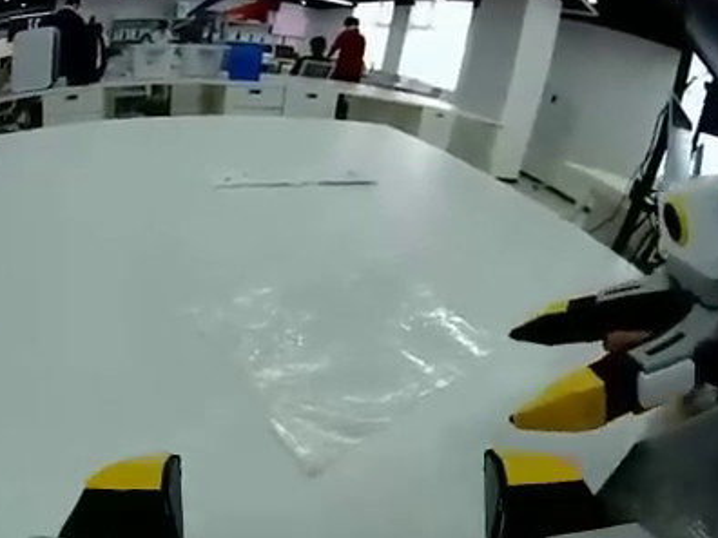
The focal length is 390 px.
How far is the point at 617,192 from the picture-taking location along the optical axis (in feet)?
6.290

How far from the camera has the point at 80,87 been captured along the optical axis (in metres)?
1.577

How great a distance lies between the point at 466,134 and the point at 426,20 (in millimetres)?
3081

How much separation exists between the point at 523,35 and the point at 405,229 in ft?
13.621

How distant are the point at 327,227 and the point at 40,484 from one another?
0.426 m

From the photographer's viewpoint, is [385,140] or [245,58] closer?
[385,140]

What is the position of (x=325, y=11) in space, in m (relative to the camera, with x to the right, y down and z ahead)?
(-0.529, -4.772, 5.944)

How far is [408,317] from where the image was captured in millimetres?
364

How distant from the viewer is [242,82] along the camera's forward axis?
223.9 centimetres

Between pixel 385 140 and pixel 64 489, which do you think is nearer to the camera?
pixel 64 489

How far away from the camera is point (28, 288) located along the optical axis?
0.265 meters

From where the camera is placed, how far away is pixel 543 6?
3265 millimetres

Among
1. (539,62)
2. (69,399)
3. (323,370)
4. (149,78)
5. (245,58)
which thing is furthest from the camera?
(539,62)

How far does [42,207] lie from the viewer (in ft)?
1.298

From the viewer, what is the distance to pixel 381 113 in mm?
3179

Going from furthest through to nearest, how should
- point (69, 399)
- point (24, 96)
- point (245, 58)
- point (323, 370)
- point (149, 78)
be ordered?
1. point (245, 58)
2. point (149, 78)
3. point (24, 96)
4. point (323, 370)
5. point (69, 399)

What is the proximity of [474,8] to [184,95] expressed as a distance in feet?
13.621

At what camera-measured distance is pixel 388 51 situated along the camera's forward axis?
583.4 centimetres

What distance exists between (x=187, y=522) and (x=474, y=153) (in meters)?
4.040

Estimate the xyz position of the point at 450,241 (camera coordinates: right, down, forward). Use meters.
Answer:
(0.133, -0.040, 0.545)

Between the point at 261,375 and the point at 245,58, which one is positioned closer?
the point at 261,375

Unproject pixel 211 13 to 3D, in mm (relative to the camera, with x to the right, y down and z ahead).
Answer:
(-2323, -4232, 4938)

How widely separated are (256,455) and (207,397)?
0.184 feet
